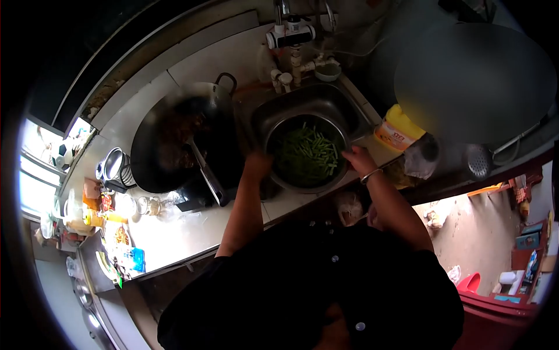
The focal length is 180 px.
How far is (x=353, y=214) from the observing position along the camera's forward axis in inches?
48.66

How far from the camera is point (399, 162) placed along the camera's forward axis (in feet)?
2.35

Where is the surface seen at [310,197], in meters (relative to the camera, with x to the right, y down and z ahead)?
(0.060, 0.057, 0.629)

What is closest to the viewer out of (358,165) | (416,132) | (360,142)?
(358,165)

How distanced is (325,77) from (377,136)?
14.19 inches

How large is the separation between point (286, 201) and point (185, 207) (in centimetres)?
37.3

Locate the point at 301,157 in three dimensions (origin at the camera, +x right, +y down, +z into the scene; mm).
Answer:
(24, -72, 556)

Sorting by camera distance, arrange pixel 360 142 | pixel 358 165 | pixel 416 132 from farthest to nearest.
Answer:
pixel 360 142, pixel 416 132, pixel 358 165

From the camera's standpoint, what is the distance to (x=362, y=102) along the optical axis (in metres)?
0.72

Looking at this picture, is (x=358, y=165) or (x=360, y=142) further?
(x=360, y=142)

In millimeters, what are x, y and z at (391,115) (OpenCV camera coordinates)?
(324, -216, 500)

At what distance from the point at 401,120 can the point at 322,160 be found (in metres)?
0.30

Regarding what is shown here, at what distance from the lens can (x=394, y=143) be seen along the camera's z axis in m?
0.59

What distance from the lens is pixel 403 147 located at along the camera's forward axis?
586 mm

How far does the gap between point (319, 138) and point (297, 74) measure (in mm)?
328

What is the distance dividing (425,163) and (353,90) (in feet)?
1.56

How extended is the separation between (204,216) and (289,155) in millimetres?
388

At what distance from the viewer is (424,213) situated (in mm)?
1355

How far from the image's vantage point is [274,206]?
614 mm

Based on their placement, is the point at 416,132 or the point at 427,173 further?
the point at 427,173

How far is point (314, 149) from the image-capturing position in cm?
55.9

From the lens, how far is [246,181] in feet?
1.39
